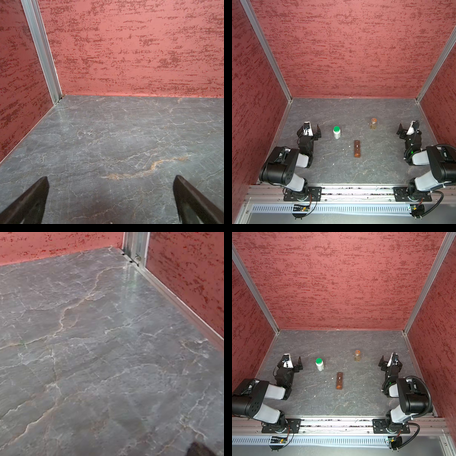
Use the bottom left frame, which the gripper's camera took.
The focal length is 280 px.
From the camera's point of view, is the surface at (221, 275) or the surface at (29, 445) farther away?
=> The surface at (221, 275)
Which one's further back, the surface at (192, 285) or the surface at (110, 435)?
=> The surface at (192, 285)
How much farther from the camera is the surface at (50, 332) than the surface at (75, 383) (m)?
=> 0.047 m
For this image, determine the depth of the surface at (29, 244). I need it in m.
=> 0.446 m
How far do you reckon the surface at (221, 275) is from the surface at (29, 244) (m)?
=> 0.290 m
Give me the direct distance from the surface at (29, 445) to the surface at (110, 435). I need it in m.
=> 0.065 m
